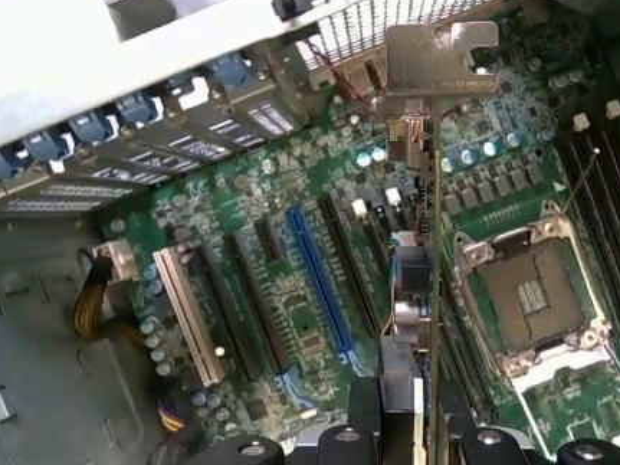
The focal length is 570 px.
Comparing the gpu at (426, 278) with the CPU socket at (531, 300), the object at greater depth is the CPU socket.
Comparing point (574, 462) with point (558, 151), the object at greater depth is point (558, 151).
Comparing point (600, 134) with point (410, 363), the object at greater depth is point (600, 134).
